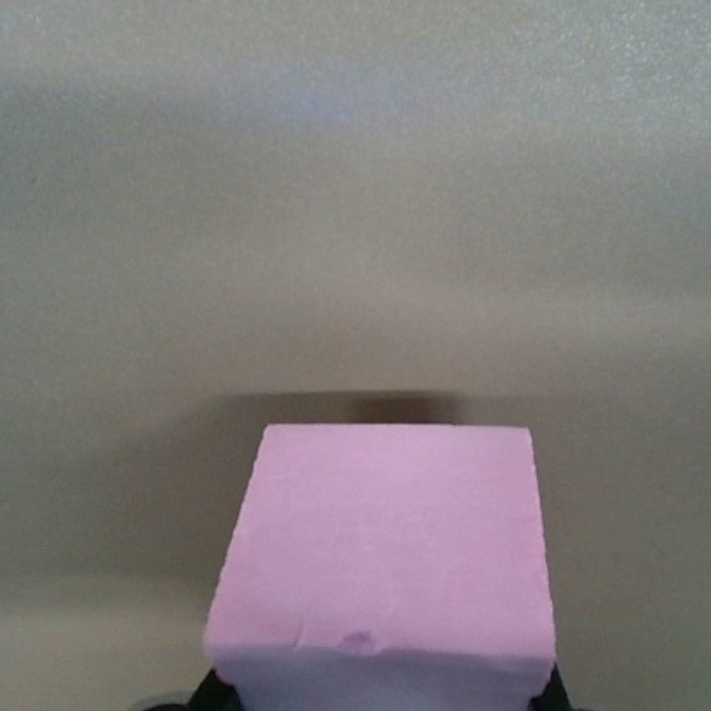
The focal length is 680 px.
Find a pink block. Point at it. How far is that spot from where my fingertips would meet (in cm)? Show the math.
Where the fingertips would meet: pixel (391, 681), depth ≈ 16.4 cm
Pink block: pixel (380, 635), depth ≈ 11.9 cm
Ahead = object depth - fingertip depth = 11.9 - 16.4 = -4.5 cm
Right of the fingertips ≈ 0.1 cm
Down from the fingertips ≈ -2.5 cm
Distance = √(ahead² + right² + down²) = √((-4.5)² + 0.1² + (-2.5)²) = 5.1 cm
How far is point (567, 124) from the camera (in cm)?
16.2
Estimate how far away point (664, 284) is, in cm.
18.2
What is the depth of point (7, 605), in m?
0.21
